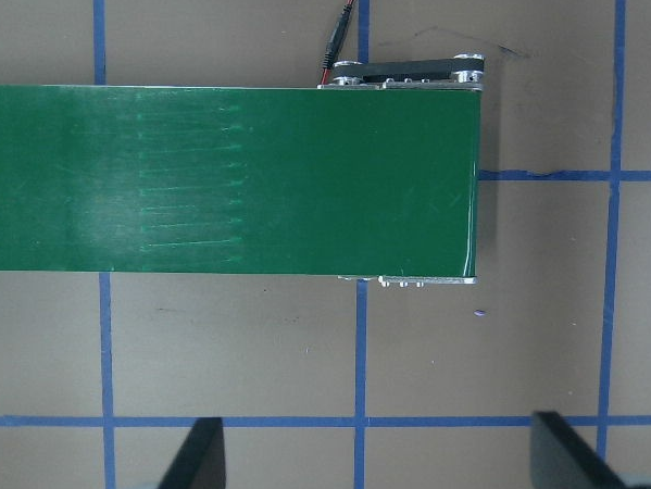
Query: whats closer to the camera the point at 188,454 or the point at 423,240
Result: The point at 188,454
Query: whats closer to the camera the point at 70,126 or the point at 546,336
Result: The point at 70,126
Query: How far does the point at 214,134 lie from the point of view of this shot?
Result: 40.1 cm
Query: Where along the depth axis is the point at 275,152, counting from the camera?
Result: 40.2 cm
